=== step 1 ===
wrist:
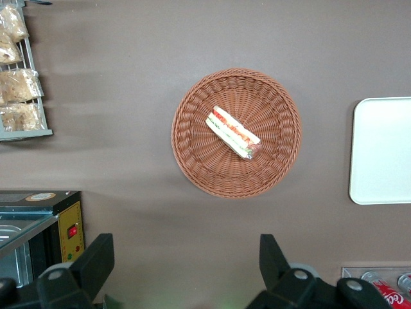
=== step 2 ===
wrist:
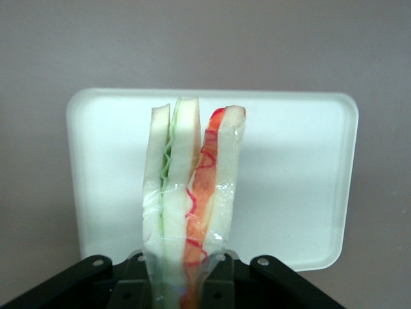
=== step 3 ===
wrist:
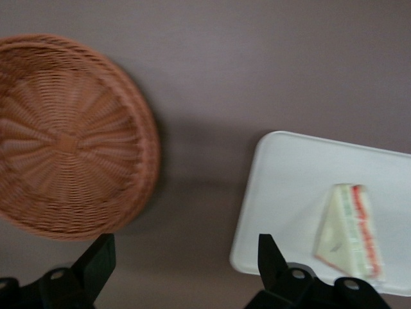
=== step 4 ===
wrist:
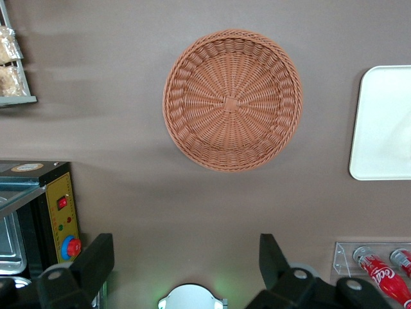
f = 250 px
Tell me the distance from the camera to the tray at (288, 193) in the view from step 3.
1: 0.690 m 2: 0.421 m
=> 2: 0.421 m
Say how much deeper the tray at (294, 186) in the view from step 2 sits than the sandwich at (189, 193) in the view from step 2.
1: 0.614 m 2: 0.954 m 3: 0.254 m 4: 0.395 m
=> 3: 0.254 m
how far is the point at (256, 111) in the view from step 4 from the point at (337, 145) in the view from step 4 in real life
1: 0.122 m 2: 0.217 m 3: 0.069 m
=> 2: 0.217 m
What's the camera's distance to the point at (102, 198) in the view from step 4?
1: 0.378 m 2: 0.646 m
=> 2: 0.646 m
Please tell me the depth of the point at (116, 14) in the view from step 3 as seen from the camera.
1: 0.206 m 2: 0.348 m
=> 2: 0.348 m
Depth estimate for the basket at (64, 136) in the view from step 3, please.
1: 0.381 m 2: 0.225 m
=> 1: 0.381 m
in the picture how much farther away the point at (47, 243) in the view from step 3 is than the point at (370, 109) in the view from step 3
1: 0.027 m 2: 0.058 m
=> 2: 0.058 m
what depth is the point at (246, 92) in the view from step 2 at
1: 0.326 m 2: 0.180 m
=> 1: 0.326 m
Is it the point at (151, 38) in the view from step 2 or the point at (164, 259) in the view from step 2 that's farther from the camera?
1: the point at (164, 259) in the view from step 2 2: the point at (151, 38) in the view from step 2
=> 2: the point at (151, 38) in the view from step 2
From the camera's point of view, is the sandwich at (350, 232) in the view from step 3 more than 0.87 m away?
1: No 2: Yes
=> 1: No
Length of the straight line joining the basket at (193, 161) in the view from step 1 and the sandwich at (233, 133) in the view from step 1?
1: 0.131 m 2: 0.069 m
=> 1: 0.131 m
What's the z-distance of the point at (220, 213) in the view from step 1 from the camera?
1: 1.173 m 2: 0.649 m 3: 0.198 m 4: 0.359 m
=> 2: 0.649 m
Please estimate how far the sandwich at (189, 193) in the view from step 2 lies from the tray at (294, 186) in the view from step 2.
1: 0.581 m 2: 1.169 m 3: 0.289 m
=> 3: 0.289 m
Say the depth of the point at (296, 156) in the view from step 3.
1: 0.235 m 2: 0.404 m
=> 2: 0.404 m
